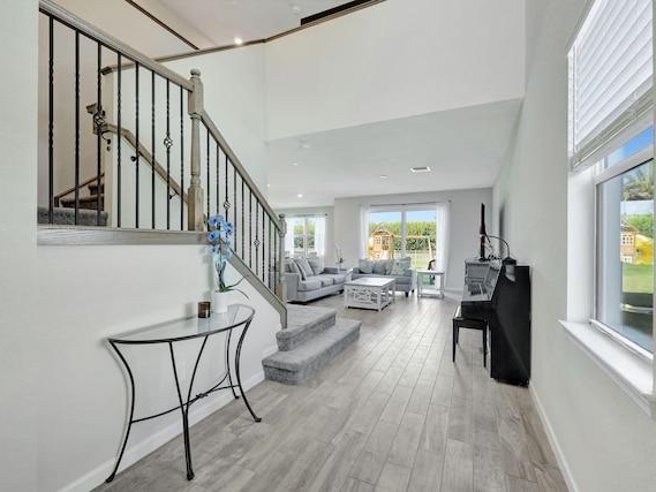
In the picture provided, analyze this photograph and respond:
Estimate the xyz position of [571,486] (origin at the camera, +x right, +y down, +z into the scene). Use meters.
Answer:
(1.18, 1.17, 1.53)

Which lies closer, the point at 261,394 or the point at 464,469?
the point at 464,469

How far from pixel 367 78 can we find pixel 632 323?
315cm

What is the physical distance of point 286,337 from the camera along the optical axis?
300cm

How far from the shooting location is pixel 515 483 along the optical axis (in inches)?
63.6

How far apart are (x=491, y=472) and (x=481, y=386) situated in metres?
1.11

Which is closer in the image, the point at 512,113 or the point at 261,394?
the point at 261,394

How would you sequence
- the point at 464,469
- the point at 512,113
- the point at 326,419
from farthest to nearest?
the point at 512,113, the point at 326,419, the point at 464,469

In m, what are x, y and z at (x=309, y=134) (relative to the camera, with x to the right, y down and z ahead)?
(-0.23, -1.35, 3.78)

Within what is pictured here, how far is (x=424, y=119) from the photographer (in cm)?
329

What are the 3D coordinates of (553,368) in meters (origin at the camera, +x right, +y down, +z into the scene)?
(1.37, 0.74, 1.91)

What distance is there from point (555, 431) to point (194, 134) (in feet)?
9.80

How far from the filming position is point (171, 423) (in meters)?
1.96

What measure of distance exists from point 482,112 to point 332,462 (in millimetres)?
3241

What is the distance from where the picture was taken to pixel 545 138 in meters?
2.05

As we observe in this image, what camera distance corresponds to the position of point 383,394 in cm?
255

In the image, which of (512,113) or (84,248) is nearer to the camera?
(84,248)

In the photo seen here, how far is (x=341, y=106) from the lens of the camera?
3558mm

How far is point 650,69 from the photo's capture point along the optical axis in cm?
98

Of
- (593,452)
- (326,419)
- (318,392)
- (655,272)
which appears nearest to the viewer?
(655,272)

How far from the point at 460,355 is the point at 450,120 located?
8.37 feet

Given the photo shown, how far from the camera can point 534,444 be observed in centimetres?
193

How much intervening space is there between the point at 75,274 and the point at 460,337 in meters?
4.15
